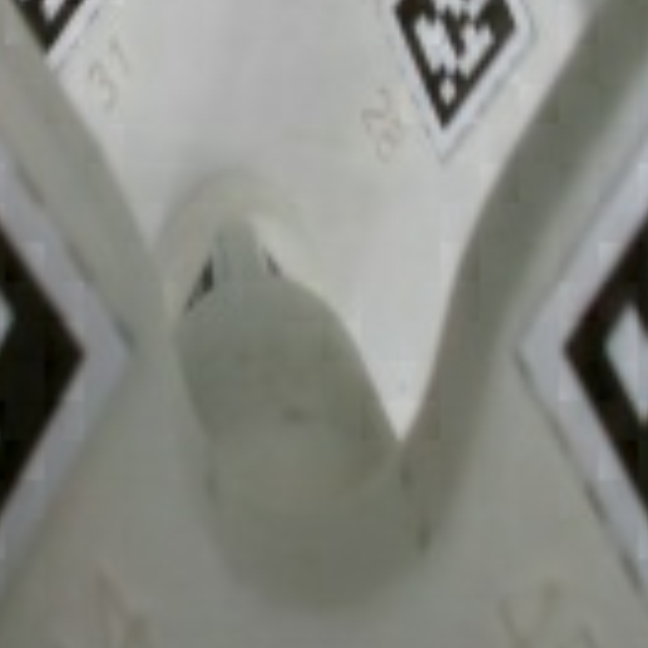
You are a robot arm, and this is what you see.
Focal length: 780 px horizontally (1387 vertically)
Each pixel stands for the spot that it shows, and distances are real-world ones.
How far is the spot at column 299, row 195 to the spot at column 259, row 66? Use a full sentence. Between the spot at column 299, row 195 and the spot at column 259, row 66, the distance is 1.8 centimetres.
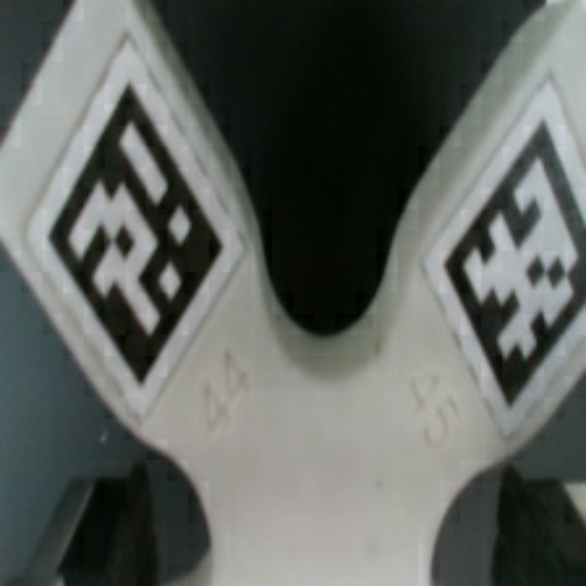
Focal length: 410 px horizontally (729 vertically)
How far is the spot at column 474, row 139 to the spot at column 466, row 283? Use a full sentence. Between the spot at column 474, row 139 and the spot at column 466, row 283, the distance is 1.3 centimetres.
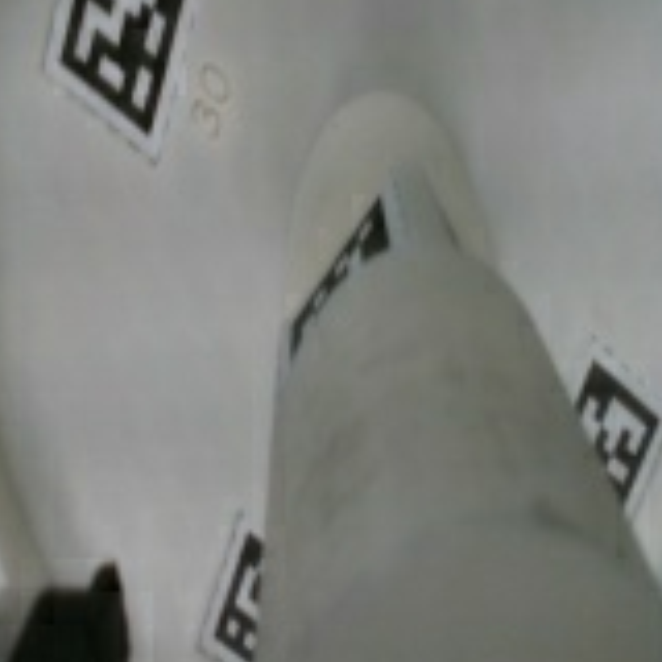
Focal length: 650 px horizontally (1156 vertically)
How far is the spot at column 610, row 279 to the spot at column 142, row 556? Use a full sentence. Between the spot at column 610, row 279 and the spot at column 142, row 556, the distance is 11.7 centimetres.
